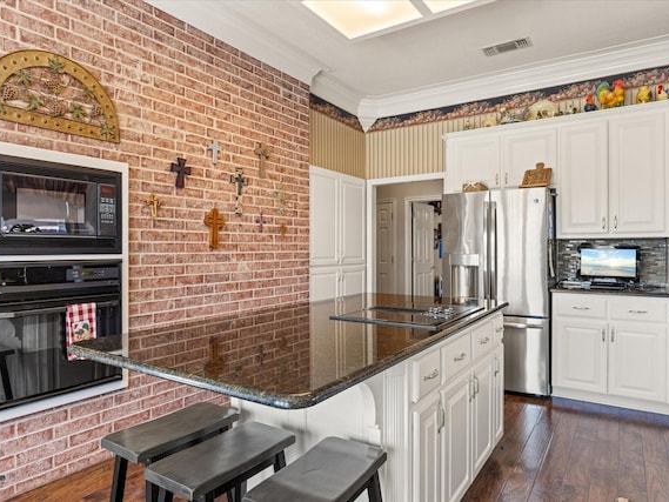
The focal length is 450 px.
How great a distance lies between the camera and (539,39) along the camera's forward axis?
3.55m

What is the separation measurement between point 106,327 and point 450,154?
339 centimetres

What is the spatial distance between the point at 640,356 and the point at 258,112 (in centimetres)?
354

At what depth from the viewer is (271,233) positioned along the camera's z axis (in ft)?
12.4

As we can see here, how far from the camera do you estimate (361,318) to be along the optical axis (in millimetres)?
2056

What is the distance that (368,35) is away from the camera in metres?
3.17

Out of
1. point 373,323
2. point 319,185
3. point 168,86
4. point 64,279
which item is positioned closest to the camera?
point 373,323

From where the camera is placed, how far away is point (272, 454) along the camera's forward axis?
1.44 meters

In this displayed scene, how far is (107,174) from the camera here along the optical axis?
2567mm

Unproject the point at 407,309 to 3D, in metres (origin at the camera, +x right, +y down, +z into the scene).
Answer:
(0.37, 0.30, 2.27)

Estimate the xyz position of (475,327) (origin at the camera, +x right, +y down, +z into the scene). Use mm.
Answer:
(692, 374, 2174)

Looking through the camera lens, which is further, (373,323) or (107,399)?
(107,399)

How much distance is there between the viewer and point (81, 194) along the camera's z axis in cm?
248

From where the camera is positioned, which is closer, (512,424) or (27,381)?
(27,381)

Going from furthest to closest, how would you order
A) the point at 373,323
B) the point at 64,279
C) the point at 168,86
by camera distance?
the point at 168,86, the point at 64,279, the point at 373,323

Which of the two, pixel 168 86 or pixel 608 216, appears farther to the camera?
pixel 608 216

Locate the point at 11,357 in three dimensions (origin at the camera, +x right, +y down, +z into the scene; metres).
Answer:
(-1.55, 0.51, 2.18)

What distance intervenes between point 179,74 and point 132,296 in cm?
149

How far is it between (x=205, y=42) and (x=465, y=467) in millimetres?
3095

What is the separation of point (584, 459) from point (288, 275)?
8.33ft

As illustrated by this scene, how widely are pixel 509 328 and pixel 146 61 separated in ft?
11.2

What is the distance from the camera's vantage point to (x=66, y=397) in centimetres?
240

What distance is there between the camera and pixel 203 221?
3.16 metres
